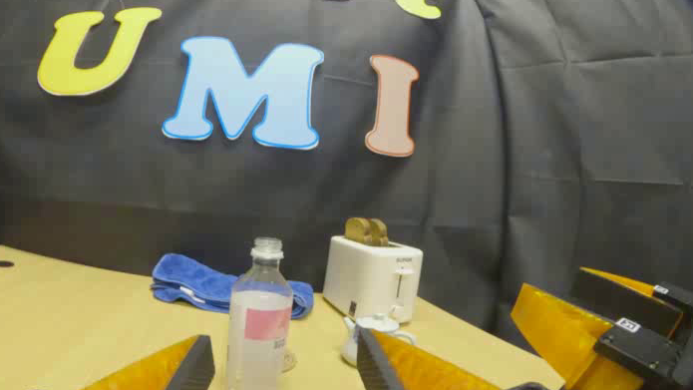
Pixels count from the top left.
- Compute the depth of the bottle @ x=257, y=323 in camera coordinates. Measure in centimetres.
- The camera is separated from the bottle @ x=257, y=323 by 27.8 centimetres.
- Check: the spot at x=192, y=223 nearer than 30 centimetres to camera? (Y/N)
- N
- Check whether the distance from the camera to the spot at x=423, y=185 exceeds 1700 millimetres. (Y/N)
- N
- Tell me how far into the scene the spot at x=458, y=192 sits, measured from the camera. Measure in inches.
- The spot at x=458, y=192 appears at a camera distance of 34.2 inches.
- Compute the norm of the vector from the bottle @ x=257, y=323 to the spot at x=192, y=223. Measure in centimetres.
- The direct distance between the bottle @ x=257, y=323 and the spot at x=192, y=223 works out to 50.0 centimetres.
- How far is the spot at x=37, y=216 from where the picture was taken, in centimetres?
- The spot at x=37, y=216 appears at a camera distance of 55.7 centimetres.
